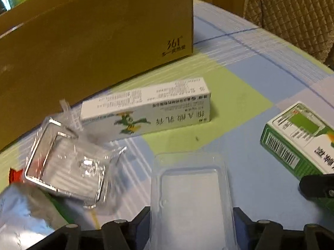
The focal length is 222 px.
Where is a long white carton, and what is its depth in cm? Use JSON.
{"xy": [147, 111], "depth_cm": 19.9}
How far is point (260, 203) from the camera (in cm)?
17.7
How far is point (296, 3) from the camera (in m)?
0.58
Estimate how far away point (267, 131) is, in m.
0.19
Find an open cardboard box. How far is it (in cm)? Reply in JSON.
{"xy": [78, 43], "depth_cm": 19.1}
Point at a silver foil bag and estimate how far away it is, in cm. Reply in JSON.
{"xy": [13, 224], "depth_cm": 11.1}
